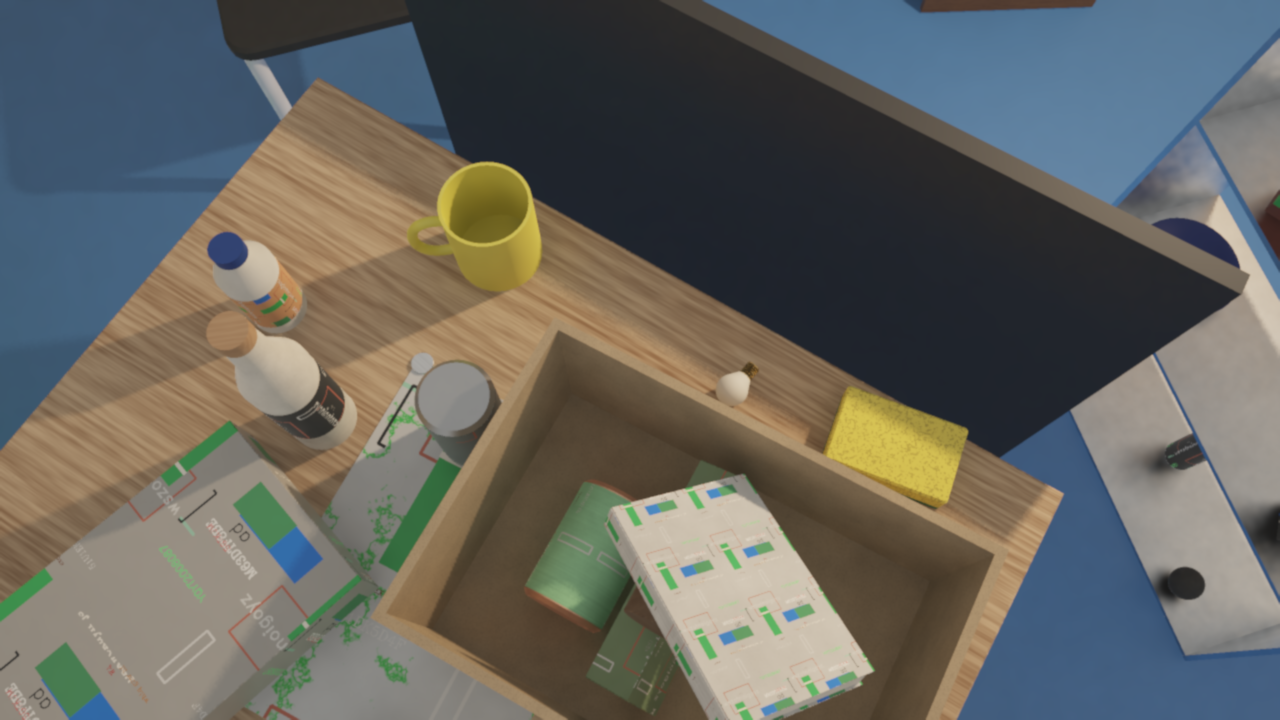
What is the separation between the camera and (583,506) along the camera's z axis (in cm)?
82.2

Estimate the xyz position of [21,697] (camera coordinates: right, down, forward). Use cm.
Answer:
(-49.2, 26.9, 78.2)

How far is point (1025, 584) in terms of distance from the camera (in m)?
1.74

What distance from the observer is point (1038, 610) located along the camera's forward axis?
172.0cm

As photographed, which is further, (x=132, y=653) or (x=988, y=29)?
(x=988, y=29)

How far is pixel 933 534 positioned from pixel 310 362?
50.8 cm

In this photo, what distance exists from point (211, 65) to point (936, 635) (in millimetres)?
1944

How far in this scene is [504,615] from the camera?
0.86 metres

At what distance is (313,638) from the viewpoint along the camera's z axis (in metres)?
0.83

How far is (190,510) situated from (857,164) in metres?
0.67

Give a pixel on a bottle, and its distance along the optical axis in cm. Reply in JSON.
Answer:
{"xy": [284, 382], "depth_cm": 76.6}

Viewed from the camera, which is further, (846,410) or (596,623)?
(846,410)

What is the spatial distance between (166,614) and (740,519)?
476 millimetres

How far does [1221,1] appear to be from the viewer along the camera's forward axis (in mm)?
2148

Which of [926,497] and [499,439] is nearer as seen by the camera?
[499,439]

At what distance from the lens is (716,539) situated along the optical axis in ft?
2.34

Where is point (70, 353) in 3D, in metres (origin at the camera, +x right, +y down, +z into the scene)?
(-1.087, -0.012, 1.874)

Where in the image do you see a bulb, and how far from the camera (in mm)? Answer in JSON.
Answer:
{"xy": [736, 385], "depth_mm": 900}

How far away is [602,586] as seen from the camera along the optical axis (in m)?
0.80
